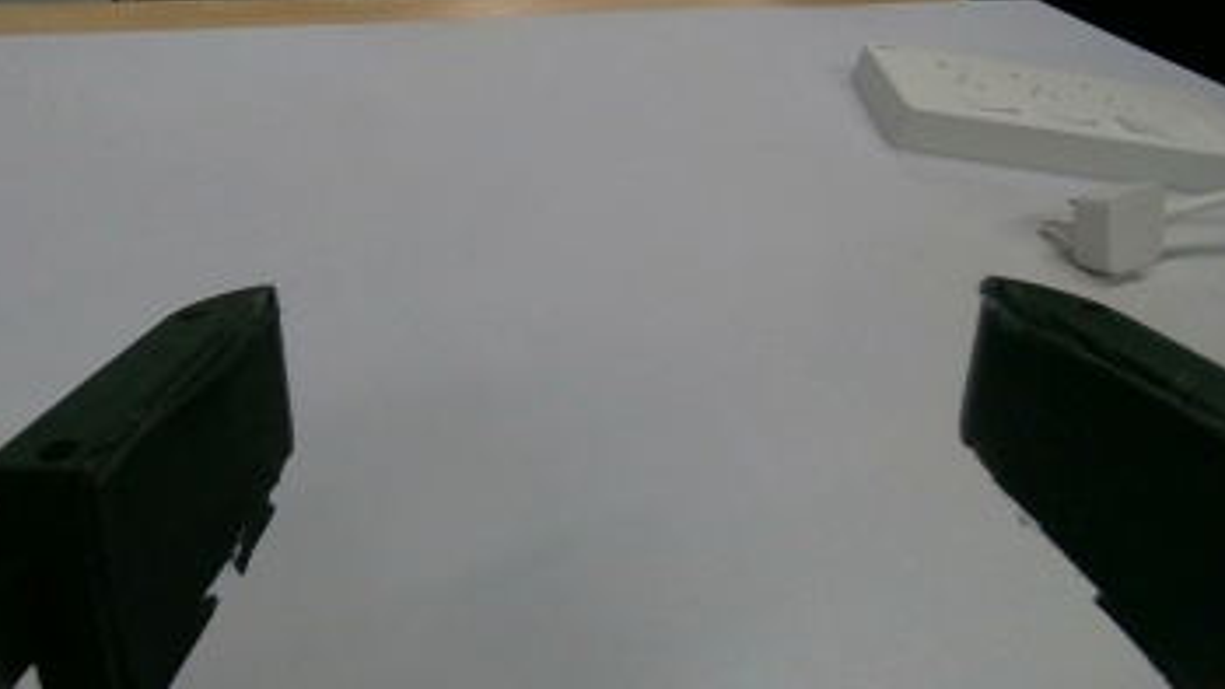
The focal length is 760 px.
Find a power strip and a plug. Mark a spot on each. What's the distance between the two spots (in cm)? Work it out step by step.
Power strip: at (964, 106), depth ≈ 39.8 cm
Plug: at (1114, 218), depth ≈ 32.0 cm
Difference in the image plane ≈ 6.8 cm
Depth difference = 39.8 − 32.0 = 7.8 cm
Distance = √(difference in the image plane² + depth difference²) = √(6.8² + 7.8²) = 10.3 cm
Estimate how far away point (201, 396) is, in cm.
7.3
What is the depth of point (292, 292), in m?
0.258
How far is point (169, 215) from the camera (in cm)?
28.1
